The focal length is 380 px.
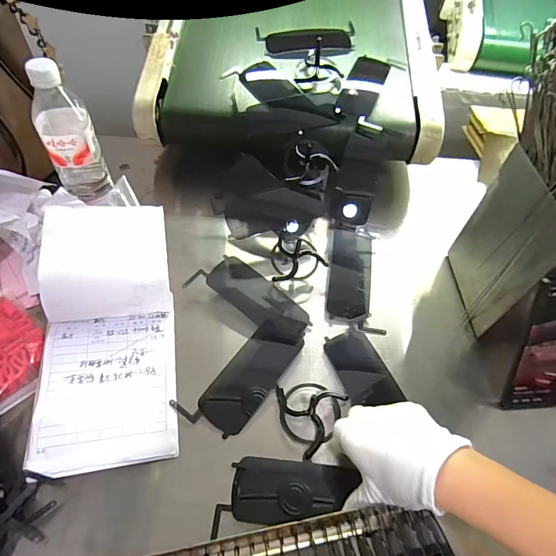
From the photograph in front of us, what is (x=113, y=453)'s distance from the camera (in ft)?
1.293

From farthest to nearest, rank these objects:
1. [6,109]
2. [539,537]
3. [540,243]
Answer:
[6,109] → [540,243] → [539,537]

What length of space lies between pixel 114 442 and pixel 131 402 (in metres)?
0.044

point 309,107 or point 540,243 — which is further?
point 309,107

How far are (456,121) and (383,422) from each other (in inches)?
30.88

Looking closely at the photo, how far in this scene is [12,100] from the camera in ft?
1.749

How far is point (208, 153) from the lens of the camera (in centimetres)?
61.6

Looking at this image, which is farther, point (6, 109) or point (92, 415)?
point (6, 109)

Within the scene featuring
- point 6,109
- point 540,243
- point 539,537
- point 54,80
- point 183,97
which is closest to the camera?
point 539,537

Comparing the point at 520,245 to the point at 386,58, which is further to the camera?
the point at 386,58

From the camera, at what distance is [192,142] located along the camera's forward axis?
2.044ft

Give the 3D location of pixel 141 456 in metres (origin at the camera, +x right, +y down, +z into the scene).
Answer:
(-0.142, 0.186, 0.397)

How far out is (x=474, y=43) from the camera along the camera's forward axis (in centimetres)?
81.1

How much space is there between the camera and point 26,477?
1.220 ft

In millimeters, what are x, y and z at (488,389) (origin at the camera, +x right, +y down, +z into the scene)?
(260, 139, 471)

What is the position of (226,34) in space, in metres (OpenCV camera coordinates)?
(-0.092, -0.438, 0.683)

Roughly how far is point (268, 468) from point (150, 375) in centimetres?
25.0

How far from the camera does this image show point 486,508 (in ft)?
0.866

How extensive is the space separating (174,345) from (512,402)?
1.360ft

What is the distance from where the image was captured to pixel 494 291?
46.9 centimetres

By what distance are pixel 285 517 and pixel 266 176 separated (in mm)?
508

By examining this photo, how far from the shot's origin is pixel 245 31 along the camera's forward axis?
68.6cm

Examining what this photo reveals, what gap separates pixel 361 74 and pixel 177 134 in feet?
1.062
